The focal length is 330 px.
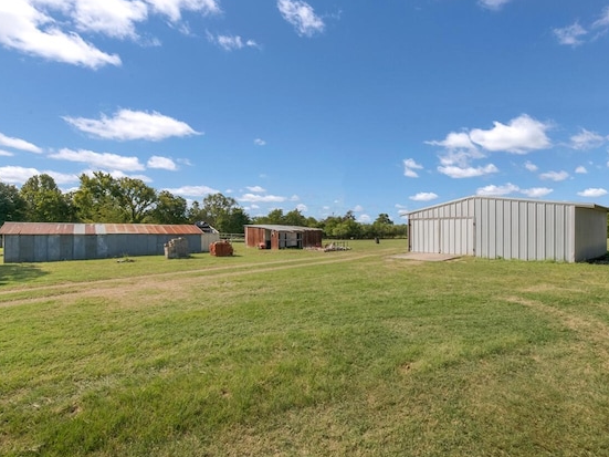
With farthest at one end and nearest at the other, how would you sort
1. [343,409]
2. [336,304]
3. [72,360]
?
[336,304] > [72,360] > [343,409]

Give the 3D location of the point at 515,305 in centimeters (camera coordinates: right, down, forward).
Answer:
(466, 172, 755)

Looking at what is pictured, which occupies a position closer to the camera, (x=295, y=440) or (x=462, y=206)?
(x=295, y=440)

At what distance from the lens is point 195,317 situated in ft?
21.4

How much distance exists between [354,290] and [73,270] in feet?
44.3

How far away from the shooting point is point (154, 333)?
18.1ft

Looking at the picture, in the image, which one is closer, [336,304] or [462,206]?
[336,304]

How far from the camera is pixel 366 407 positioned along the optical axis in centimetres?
343

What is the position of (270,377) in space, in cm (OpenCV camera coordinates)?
(-42, 180, 397)

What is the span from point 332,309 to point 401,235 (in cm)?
5412

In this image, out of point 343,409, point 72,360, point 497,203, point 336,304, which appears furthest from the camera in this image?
point 497,203

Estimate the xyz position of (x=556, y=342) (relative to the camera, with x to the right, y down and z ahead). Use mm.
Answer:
(3873, 1761, 5292)

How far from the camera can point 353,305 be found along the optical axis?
7.47 m

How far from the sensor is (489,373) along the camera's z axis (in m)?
4.21

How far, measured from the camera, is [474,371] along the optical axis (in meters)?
4.26

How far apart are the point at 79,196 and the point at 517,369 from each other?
5482 cm

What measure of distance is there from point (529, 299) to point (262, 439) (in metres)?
7.85

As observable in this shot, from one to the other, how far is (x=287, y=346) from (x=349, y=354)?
3.05ft

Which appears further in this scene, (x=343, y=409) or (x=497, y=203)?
(x=497, y=203)

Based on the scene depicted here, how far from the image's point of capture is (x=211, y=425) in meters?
3.10

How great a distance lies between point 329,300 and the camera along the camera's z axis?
317 inches

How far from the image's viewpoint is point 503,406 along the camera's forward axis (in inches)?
137

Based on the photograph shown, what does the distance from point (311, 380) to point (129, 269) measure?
1425 centimetres
